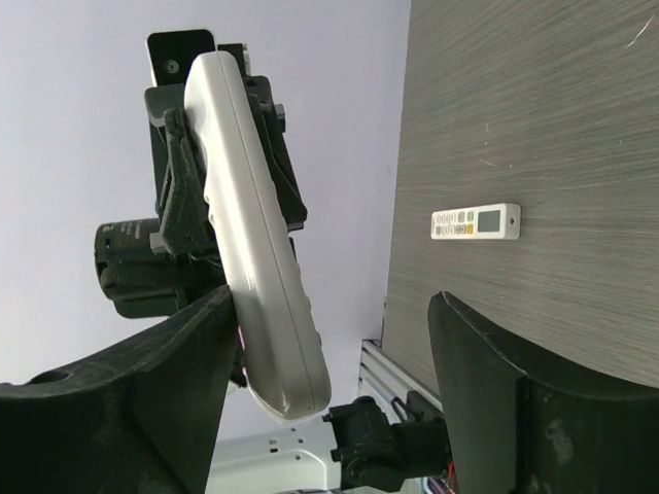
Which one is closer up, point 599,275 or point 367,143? point 599,275
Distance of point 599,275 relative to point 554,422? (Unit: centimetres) 33.6 cm
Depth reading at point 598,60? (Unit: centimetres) 35.6 cm
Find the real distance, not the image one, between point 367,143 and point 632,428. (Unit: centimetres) 78.8 cm
